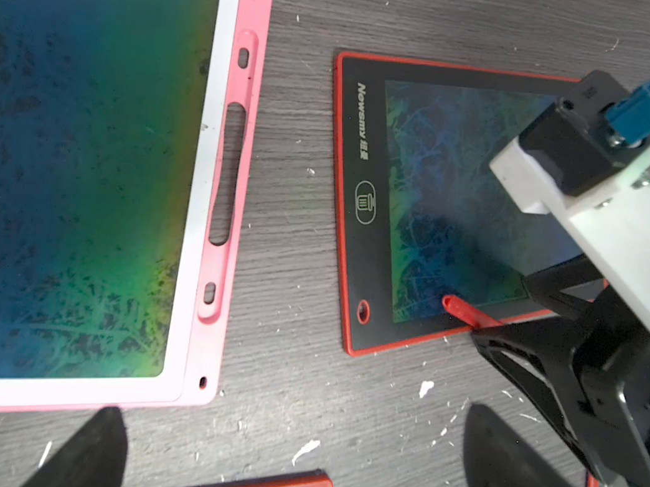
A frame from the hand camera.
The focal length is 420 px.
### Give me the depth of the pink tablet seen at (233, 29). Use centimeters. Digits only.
19

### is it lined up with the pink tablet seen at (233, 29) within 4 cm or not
No

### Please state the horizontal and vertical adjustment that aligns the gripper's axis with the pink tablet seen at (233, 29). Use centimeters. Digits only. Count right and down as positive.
[-2, -7]

